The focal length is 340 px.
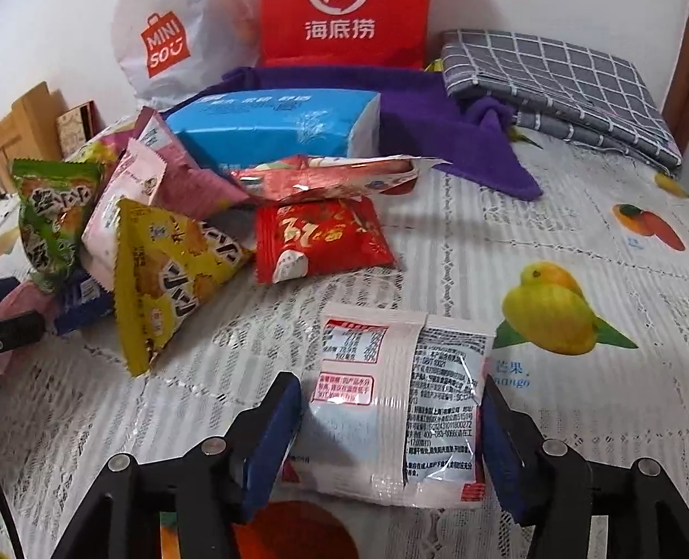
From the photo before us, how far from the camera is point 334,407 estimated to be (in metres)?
0.098

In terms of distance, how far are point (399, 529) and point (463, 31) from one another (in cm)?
58.3

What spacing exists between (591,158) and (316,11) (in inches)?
15.30

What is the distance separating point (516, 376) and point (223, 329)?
12.7 cm

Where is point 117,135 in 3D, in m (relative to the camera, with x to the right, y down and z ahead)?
(-0.180, -0.111, 0.204)

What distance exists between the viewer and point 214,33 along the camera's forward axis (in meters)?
0.371

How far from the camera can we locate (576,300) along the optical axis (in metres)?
0.148

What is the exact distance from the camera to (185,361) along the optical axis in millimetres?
135

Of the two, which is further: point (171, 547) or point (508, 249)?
point (508, 249)

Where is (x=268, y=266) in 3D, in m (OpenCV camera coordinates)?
(-0.035, -0.006, 0.156)

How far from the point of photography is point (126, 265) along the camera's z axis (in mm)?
109

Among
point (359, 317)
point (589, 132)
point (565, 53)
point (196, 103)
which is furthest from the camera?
point (565, 53)

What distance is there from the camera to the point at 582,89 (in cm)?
33.2

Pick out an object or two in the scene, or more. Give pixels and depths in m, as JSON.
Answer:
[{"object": "tablecloth", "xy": [629, 304], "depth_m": 0.143}, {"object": "white packet", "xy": [402, 403], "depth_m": 0.094}]

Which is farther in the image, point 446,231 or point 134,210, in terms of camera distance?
point 446,231

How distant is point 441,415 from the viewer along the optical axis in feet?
0.297

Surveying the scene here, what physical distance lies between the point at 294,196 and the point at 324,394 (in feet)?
0.337

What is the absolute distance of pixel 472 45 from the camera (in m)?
0.385
